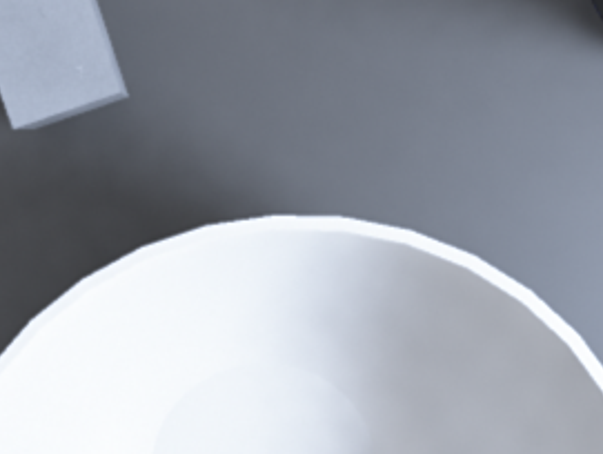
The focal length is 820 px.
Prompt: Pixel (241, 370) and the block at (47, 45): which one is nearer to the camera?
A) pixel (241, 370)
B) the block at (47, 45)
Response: B

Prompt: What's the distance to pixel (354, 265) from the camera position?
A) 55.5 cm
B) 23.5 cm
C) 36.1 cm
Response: B

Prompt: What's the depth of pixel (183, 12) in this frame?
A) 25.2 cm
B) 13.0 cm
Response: A

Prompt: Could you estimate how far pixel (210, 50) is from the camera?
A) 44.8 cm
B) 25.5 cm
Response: B

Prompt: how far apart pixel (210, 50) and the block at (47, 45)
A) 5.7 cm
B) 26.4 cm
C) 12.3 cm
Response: A

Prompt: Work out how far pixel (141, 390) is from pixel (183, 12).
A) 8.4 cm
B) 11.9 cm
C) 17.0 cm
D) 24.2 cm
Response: B

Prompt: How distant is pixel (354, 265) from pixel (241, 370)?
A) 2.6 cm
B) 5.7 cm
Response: B

